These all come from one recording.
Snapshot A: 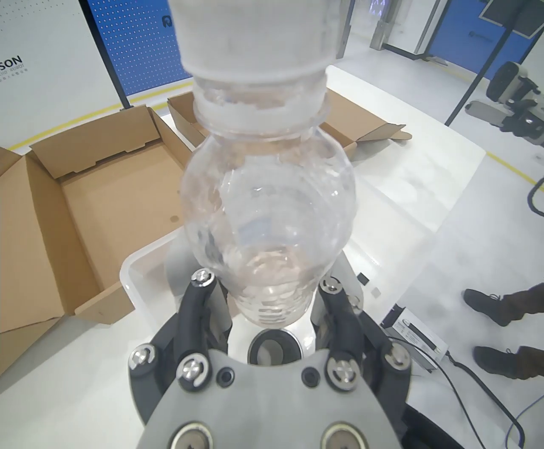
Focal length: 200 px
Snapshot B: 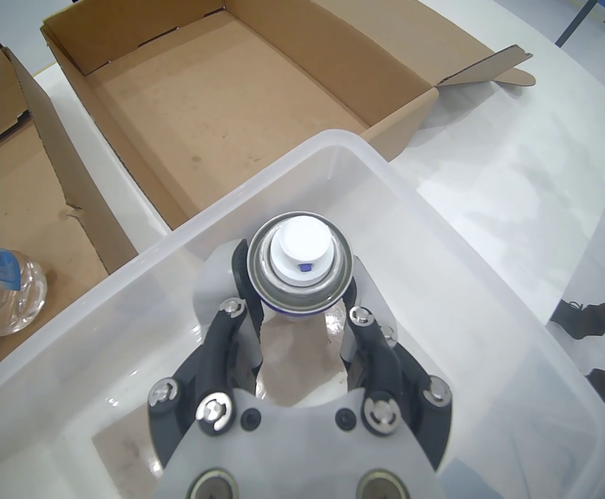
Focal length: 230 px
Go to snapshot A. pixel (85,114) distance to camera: 171.7 cm
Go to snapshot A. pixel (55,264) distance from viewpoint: 21.6 cm
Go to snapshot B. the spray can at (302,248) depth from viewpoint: 8.6 cm
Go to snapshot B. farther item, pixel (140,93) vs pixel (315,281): pixel (140,93)
